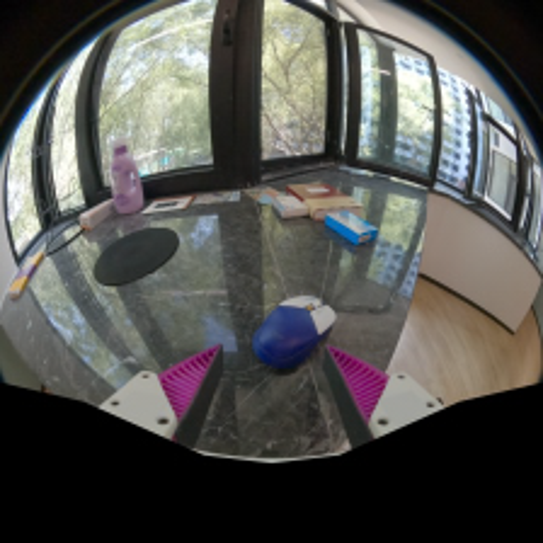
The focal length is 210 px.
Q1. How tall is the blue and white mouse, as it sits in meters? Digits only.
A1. 0.040

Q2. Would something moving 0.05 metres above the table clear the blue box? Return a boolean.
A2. true

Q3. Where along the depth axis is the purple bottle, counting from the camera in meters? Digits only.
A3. 0.496

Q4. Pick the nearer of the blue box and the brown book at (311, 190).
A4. blue box

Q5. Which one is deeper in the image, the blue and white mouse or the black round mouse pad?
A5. black round mouse pad

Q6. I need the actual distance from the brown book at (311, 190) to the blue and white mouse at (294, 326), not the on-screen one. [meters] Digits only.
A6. 0.491

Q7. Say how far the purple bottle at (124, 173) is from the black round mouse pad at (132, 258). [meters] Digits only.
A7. 0.358

